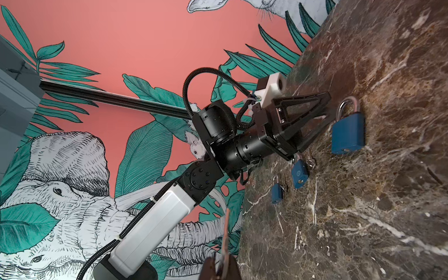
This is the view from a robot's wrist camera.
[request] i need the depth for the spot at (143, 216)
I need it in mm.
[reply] ~332 mm.
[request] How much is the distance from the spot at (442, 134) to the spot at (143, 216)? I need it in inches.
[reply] ~15.2 in.
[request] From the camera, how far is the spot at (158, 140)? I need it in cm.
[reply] ~85.1 cm.
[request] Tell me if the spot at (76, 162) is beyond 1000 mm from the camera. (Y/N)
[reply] N.
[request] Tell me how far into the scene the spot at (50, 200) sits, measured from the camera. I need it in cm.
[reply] ~70.2 cm.
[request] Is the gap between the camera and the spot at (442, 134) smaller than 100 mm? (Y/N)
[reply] N.
